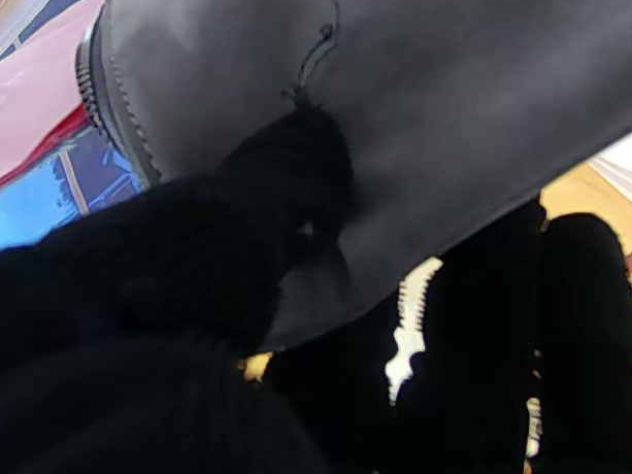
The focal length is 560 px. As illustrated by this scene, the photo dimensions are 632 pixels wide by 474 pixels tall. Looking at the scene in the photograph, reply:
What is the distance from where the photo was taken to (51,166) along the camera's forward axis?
786 mm

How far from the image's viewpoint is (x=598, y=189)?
53.9 centimetres

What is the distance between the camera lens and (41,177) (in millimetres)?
785

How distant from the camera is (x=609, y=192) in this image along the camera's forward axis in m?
0.534
